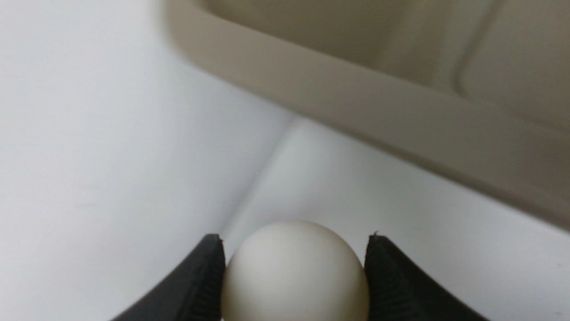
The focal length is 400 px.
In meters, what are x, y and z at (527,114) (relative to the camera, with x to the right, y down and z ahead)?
(0.098, -0.021, 0.165)

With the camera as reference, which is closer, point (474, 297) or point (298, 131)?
point (474, 297)

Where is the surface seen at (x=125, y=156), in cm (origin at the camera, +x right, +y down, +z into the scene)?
(-5.7, -0.3, 14.1)

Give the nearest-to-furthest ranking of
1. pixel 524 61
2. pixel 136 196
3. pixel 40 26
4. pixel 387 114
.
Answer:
1. pixel 387 114
2. pixel 40 26
3. pixel 136 196
4. pixel 524 61

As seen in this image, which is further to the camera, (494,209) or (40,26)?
(494,209)

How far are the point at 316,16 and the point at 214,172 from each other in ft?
0.256

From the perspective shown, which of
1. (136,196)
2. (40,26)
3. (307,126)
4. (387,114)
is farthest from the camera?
(307,126)

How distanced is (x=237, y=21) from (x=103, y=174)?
0.068 meters

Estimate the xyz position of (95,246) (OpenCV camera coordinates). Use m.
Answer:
(-0.069, 0.029, 0.147)

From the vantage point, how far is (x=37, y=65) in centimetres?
10.9

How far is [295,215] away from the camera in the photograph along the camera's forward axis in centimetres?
19.3

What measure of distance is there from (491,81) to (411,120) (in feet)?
0.390

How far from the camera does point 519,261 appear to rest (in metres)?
0.150

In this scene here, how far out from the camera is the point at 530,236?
0.152 meters

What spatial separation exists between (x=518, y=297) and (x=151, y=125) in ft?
0.479

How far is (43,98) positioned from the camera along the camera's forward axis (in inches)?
4.45

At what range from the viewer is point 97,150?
0.433ft

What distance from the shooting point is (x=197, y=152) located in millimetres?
166

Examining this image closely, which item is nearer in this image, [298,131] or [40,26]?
[40,26]

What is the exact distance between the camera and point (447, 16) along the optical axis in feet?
0.646

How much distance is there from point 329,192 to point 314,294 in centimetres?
9.9

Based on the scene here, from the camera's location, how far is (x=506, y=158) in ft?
0.232

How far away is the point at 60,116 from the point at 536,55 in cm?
18.4
